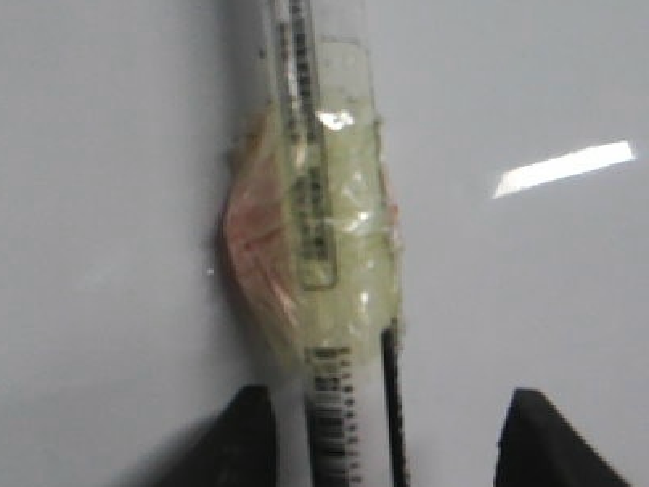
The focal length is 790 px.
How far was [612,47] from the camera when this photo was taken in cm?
17.2

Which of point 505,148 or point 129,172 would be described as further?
point 505,148

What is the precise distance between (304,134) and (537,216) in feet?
0.235

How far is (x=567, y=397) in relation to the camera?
0.175m

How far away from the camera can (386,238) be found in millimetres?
123

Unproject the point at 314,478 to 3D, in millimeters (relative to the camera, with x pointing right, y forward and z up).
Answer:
(-1, 124, -36)

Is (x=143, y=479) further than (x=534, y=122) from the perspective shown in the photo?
No

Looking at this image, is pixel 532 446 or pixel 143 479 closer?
pixel 532 446

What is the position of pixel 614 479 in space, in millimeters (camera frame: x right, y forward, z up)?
(32, 87, -26)

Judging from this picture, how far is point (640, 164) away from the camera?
7.00 inches

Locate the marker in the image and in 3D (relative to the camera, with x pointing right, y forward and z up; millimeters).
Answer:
(314, 185), at (-2, 118, 9)

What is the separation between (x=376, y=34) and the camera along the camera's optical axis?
0.152 meters

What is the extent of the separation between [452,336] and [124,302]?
0.215 feet

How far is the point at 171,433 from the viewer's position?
0.471 ft

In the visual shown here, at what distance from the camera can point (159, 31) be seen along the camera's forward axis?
0.137 meters

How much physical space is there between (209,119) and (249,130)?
11 millimetres

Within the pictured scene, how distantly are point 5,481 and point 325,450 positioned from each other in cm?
5.4

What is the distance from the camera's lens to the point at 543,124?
6.58 inches
